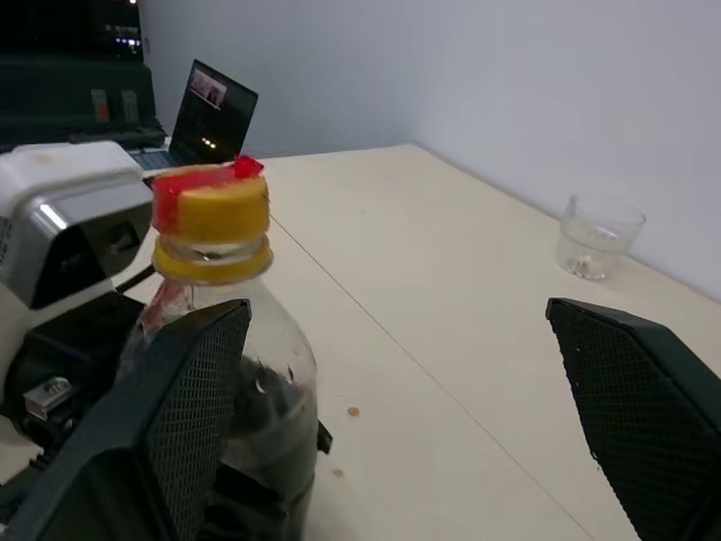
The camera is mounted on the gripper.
> Estimate depth: point x=617, y=239. Give it in cm.
Around 50 centimetres.
> Estimate how far from the lens point x=602, y=266 is. Give it in cm.
Around 51 centimetres.
> Has point x=119, y=230 got more than 9.6 centimetres of space between it and the camera?
Yes.
> What's the distance from my viewpoint to point x=302, y=418 (cm)?
Around 14 centimetres.
> Let me check the distance from point x=602, y=266 to point x=163, y=184. Give it in cm.
Around 53 centimetres.
